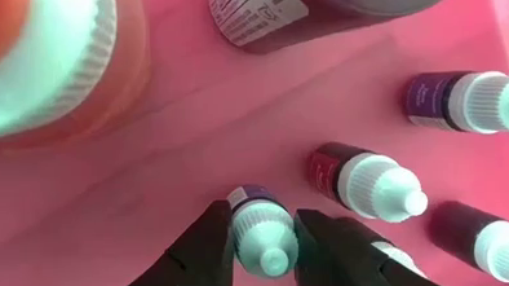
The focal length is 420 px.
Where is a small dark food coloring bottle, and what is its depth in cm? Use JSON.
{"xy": [468, 101], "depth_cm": 11.7}
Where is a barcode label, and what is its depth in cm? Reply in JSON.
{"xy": [256, 7], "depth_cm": 8.8}
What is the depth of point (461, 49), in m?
0.15
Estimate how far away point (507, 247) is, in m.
0.12
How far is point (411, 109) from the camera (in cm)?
14.2
